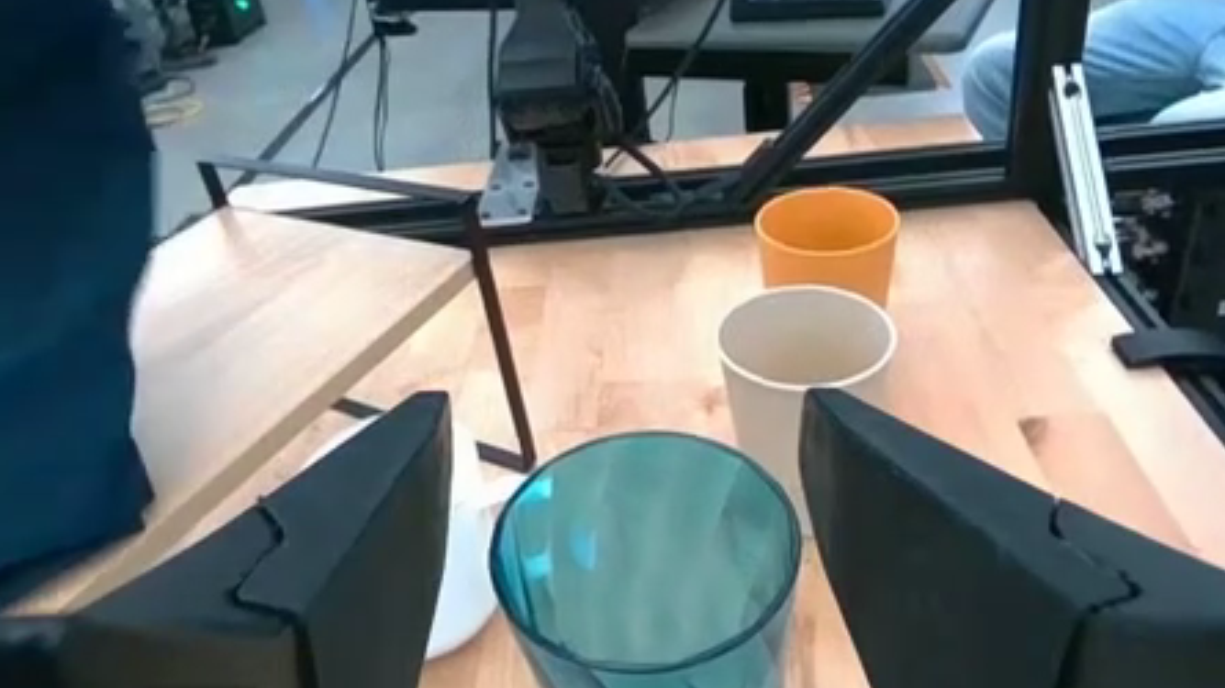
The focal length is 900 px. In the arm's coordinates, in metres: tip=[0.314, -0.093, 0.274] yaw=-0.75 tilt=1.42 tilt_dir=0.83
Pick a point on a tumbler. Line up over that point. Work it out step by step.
Tumbler: at (651, 576)
Going straight down, the gripper lands: below the picture
Gap right in the picture ~ 0.005 m
Gap up in the picture ~ 0.133 m
Picture right, in the arm's axes = (cos(yaw), sin(yaw)) = (cos(-0.75), sin(-0.75)) = (0.732, -0.682)
Picture up, in the arm's axes = (-sin(yaw), cos(yaw)) = (0.682, 0.732)
Move = gap right * picture right + gap up * picture up = 0.005 * (0.732, -0.682) + 0.133 * (0.682, 0.732) = (0.094, 0.094) m
New position = tip + move = (0.314, -0.093) + (0.094, 0.094) = (0.408, 0.001) m
Length of the move = sqrt(0.094**2 + 0.094**2) = 0.133 m
Already lined up (within 0.02 m)? 0.133 >= 0.02, so no
